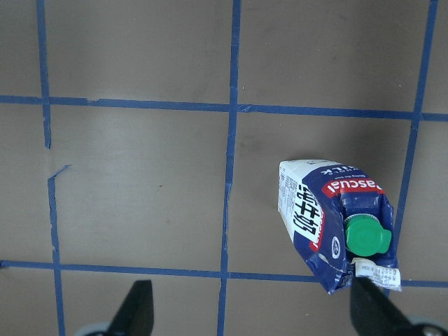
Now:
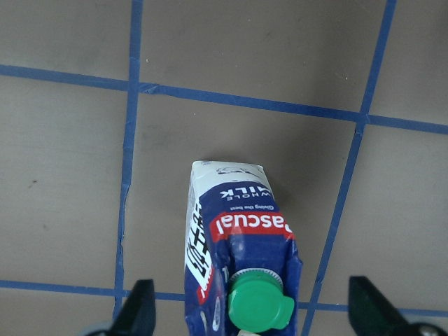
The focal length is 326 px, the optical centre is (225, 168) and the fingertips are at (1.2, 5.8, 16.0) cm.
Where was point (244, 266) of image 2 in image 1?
[352, 212]
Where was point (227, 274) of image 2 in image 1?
[342, 217]
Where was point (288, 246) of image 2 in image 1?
[380, 198]
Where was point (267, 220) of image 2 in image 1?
[363, 183]
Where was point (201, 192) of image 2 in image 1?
[302, 176]
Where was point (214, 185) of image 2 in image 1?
[312, 169]
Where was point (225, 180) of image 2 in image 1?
[319, 165]
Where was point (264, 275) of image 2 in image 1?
[368, 217]
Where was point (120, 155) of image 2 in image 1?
[224, 161]
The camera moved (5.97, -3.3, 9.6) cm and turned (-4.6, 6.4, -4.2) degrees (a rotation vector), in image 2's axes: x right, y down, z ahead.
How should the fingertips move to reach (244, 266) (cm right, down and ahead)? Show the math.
Same point in image 1: (352, 212)
Lens distortion: small
Without the rotation = (352, 212) rotated by (4.6, -6.4, 4.2) degrees = (308, 192)
Disparity in y = 192 - 266 = -74 px
Pixels from centre = 192 - 168 = 24 px
Depth = (focal length * move down - pixels from centre * move ahead) / disparity = (326 * (-3.3) - 24 * 9.6) / (-74) = (-1075.8 - 230.4) / (-74) = -1306.2 / (-74) = 17.7 cm
Right of the camera = (x - centre x) * depth / focal length = (244 - 225) * 17.7 / 326 = 1.0 cm
Down from the camera = (y - centre y) * depth / focal length = (266 - 168) * 17.7 / 326 = 5.3 cm
From the fingertips = (right, down, depth) - fingertips = (1.0, 5.3, 17.7) - (1.2, 5.8, 16.0) = (-0.2, -0.5, 1.7) cm
Between the fingers? no
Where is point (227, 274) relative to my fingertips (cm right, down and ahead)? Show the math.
Same point in image 1: (342, 217)
Lens distortion: small
Without the rotation = (342, 217) rotated by (4.6, -6.4, 4.2) degrees = (299, 196)
Disparity in y = 196 - 274 = -78 px
Pixels from centre = 196 - 168 = 28 px
Depth = (focal length * move down - pixels from centre * move ahead) / disparity = (326 * (-3.3) - 28 * 9.6) / (-78) = (-1075.8 - 268.8) / (-78) = -1344.6 / (-78) = 17.2 cm
Right of the camera = (x - centre x) * depth / focal length = (227 - 225) * 17.2 / 326 = 0.1 cm
Down from the camera = (y - centre y) * depth / focal length = (274 - 168) * 17.2 / 326 = 5.6 cm
From the fingertips = (right, down, depth) - fingertips = (0.1, 5.6, 17.2) - (1.2, 5.8, 16.0) = (-1.1, -0.2, 1.2) cm
Between the fingers? maybe
